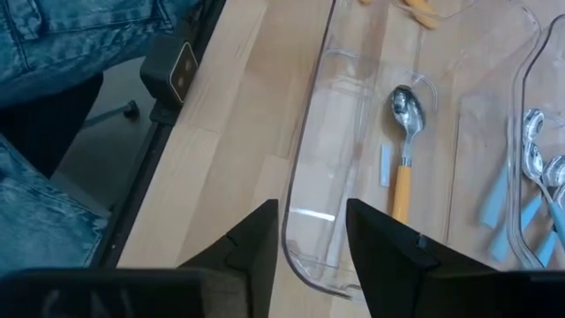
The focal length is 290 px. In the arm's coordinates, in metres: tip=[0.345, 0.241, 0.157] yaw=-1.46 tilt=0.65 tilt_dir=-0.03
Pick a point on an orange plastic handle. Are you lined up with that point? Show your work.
Orange plastic handle: at (401, 206)
Where the gripper would land if lowered vertically: (278, 228)
Error right in the image ≈ 0.115 m
Error up in the image ≈ 0.020 m
Image right, in the arm's axes = (cos(yaw), sin(yaw)) = (cos(-1.46), sin(-1.46)) = (0.111, -0.994)
Image up, in the arm's axes = (-sin(yaw), cos(yaw)) = (0.994, 0.111)
Move = error right × image right + error up × image up = 0.115 × (0.111, -0.994) + 0.020 × (0.994, 0.111) = (0.033, -0.112) m
Goal = tip + move = (0.345, 0.241) + (0.033, -0.112) = (0.378, 0.129) m
Length of the move = √(0.033² + (-0.112)²) = 0.117 m
Lined up (within 0.02 m)? 0.117 ≥ 0.02, so no
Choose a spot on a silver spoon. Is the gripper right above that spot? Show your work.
Silver spoon: at (407, 107)
Where the gripper would land if lowered vertically: (278, 228)
Error right in the image ≈ 0.134 m
Error up in the image ≈ 0.124 m
Image right, in the arm's axes = (cos(yaw), sin(yaw)) = (cos(-1.46), sin(-1.46)) = (0.111, -0.994)
Image up, in the arm's axes = (-sin(yaw), cos(yaw)) = (0.994, 0.111)
Move = error right × image right + error up × image up = 0.134 × (0.111, -0.994) + 0.124 × (0.994, 0.111) = (0.138, -0.119) m
Goal = tip + move = (0.345, 0.241) + (0.138, -0.119) = (0.483, 0.122) m
Length of the move = √(0.138² + (-0.119)²) = 0.182 m
Lined up (within 0.02 m)? 0.182 ≥ 0.02, so no
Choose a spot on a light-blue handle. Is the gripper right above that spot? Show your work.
Light-blue handle: at (493, 204)
Where the gripper would land if lowered vertically: (278, 228)
Error right in the image ≈ 0.225 m
Error up in the image ≈ 0.025 m
Image right, in the arm's axes = (cos(yaw), sin(yaw)) = (cos(-1.46), sin(-1.46)) = (0.111, -0.994)
Image up, in the arm's axes = (-sin(yaw), cos(yaw)) = (0.994, 0.111)
Move = error right × image right + error up × image up = 0.225 × (0.111, -0.994) + 0.025 × (0.994, 0.111) = (0.050, -0.221) m
Goal = tip + move = (0.345, 0.241) + (0.050, -0.221) = (0.395, 0.020) m
Length of the move = √(0.050² + (-0.221)²) = 0.227 m
Lined up (within 0.02 m)? 0.227 ≥ 0.02, so no
